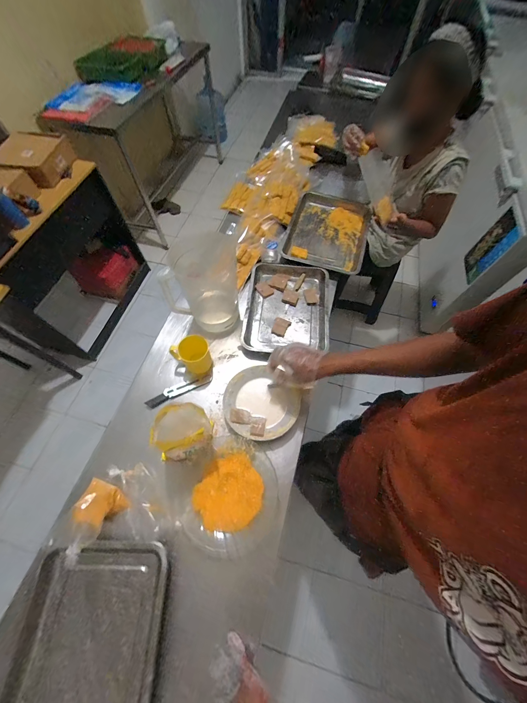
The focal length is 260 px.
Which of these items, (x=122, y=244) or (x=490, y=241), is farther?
(x=122, y=244)

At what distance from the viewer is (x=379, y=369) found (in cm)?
53.3

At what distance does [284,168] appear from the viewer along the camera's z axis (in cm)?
110.3

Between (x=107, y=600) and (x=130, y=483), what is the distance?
8.43 inches

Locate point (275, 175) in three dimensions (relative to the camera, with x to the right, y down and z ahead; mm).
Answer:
(51, -732, 1101)

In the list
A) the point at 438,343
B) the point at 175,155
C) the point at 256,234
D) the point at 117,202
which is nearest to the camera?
the point at 438,343

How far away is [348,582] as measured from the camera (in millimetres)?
1187

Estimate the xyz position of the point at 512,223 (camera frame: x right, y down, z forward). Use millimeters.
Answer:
(1088, -560, 1155)

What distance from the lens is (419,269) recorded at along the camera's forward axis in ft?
5.064

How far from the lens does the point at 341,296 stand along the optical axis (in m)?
1.704

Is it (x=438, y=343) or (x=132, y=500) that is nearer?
(x=438, y=343)

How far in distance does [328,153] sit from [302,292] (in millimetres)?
870

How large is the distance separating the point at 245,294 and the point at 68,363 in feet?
4.307

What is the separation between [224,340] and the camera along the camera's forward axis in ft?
2.680

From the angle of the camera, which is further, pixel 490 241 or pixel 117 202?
pixel 117 202

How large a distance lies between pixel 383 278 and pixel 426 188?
2.262 feet

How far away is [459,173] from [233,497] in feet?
4.051

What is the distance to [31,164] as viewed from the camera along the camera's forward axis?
1.229 m

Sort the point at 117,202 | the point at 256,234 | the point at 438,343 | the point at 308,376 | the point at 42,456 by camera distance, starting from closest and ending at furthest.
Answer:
the point at 438,343, the point at 308,376, the point at 256,234, the point at 42,456, the point at 117,202

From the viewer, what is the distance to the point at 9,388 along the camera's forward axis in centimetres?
159.1

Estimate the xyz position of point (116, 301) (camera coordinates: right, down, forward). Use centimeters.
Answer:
(-101.4, -34.6, 182.8)

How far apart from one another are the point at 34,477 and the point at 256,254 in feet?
6.210

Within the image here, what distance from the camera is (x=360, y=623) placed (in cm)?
112.0
